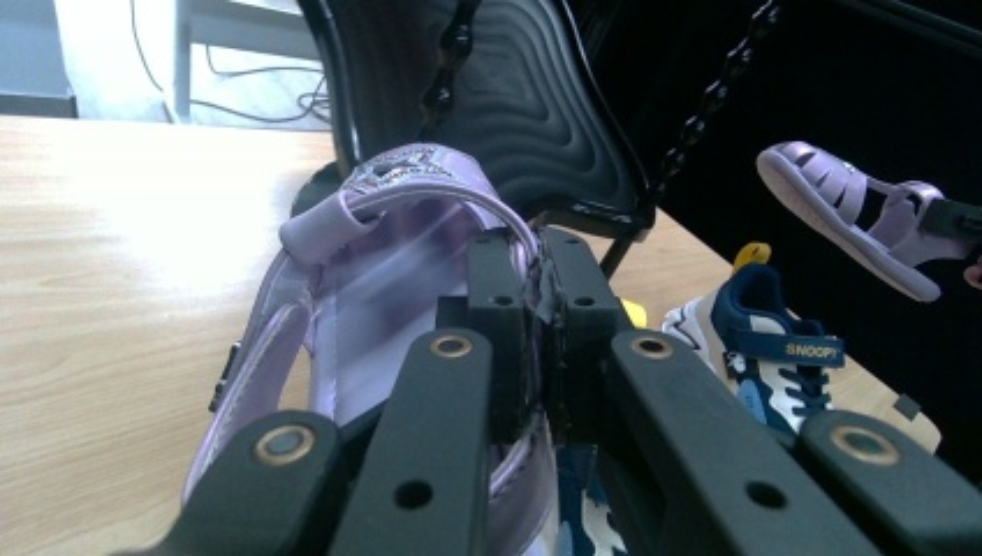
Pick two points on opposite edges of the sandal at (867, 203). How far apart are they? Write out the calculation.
Actual size: about 14.5 cm
Opposite edges: (788, 143), (942, 259)
Apparent size = sqrt((942 - 788)^2 + (259 - 143)^2) = 193 px
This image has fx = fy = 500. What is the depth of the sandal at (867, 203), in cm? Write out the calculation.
Depth = focal length * actual size / apparent size = 500 * 14.5 / 193 = 37.6 cm
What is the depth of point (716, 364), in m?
0.411
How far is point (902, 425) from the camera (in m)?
0.507
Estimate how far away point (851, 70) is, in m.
1.091
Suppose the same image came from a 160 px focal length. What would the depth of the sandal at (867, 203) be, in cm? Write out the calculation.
Depth = focal length * actual size / apparent size = 160 * 14.5 / 193 = 12.0 cm
